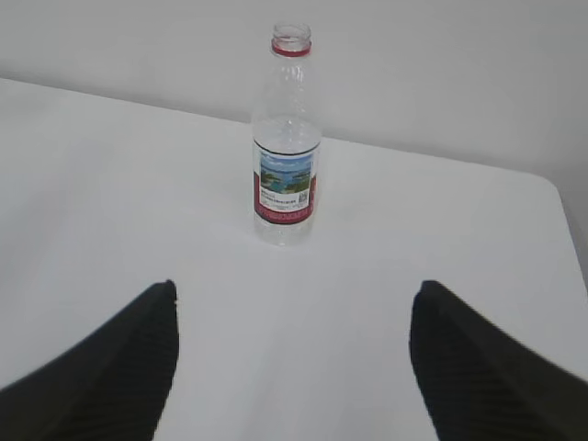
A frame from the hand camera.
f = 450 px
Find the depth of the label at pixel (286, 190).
roughly 16.4 in
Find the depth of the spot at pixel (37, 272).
roughly 17.1 in
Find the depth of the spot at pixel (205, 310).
roughly 16.2 in
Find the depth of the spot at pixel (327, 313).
roughly 16.3 in
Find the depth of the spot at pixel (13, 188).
roughly 20.4 in
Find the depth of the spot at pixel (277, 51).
roughly 13.6 in
